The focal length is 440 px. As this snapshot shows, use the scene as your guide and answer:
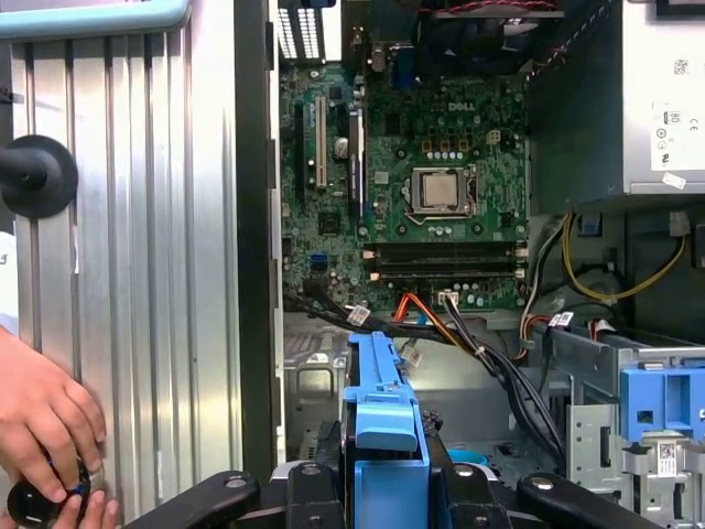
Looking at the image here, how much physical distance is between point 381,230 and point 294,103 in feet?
0.495

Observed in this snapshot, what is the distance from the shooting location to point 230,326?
44.1 centimetres

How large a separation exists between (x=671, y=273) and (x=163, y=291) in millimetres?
476

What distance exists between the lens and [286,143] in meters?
0.424

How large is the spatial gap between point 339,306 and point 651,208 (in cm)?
28.7

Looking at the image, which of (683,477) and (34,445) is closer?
(683,477)

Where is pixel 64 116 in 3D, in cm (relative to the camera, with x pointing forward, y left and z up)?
(43.7, 29.3, 15.5)

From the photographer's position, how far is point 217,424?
0.444 metres

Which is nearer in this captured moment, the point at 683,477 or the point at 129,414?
the point at 683,477

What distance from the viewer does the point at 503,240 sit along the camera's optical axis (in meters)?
0.429

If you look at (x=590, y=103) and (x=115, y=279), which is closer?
(x=590, y=103)

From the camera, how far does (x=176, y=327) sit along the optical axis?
44.3 centimetres

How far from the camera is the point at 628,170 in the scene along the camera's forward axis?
0.291m

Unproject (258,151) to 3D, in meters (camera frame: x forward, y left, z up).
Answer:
(0.271, 0.059, 0.073)

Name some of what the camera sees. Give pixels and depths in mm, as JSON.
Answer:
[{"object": "blue rail", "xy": [384, 423], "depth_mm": 125}]

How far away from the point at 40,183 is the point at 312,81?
0.934 feet

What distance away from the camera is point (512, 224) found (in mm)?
431

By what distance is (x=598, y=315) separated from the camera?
0.436 metres
